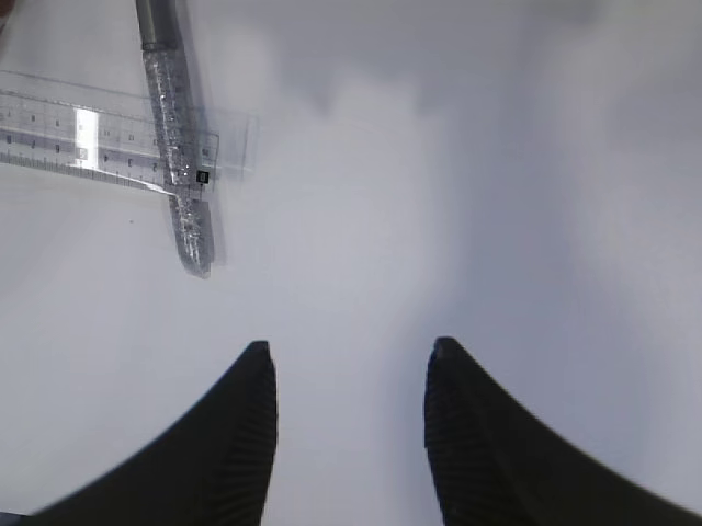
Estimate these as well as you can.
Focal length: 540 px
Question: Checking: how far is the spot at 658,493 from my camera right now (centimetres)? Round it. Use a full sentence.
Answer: In camera coordinates, the spot at 658,493 has a depth of 29 cm.

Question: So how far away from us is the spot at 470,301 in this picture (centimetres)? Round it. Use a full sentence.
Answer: The spot at 470,301 has a depth from the camera of 26 cm.

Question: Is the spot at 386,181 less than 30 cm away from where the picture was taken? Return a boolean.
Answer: true

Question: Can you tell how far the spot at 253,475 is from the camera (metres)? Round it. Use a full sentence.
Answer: The distance between the lens and the spot at 253,475 is 0.10 m.

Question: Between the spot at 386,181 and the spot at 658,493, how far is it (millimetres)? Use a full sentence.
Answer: distance from the spot at 658,493 to the spot at 386,181 is roughly 225 mm

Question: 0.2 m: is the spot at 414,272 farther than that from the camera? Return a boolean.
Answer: true

